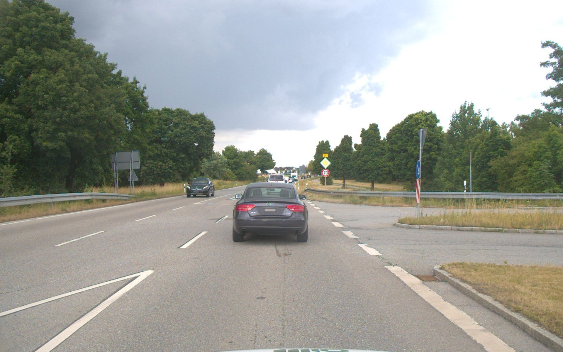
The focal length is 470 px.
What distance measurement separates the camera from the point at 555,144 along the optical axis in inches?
1058

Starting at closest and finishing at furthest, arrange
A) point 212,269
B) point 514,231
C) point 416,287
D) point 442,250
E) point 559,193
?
point 416,287
point 212,269
point 442,250
point 514,231
point 559,193

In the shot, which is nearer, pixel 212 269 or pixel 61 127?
pixel 212 269

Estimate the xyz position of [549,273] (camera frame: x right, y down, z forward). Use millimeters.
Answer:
(4093, 1489, 7370)

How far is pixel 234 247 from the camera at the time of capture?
34.6ft

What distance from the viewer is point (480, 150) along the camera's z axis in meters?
38.9

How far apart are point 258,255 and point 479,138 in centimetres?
3950

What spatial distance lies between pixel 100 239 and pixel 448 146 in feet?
136

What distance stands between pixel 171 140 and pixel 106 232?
47.7 metres

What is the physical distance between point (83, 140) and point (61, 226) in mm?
13760

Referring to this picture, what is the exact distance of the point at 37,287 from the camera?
6618mm

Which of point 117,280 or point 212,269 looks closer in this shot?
point 117,280

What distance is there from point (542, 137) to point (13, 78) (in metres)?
31.5

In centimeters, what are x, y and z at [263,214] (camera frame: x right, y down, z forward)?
(-49, 87, 1036)

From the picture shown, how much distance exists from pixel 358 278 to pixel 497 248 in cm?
494

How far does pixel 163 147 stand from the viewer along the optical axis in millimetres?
59799

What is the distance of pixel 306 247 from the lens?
34.9ft

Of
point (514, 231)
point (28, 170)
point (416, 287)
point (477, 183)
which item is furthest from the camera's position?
point (477, 183)

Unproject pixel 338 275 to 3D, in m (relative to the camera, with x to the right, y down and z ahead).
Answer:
(0.83, 1.54, 7.47)

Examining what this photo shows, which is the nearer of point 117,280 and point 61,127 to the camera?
point 117,280

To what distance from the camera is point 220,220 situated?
1731cm

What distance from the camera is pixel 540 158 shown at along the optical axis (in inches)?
1080

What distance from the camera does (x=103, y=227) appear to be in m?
14.2
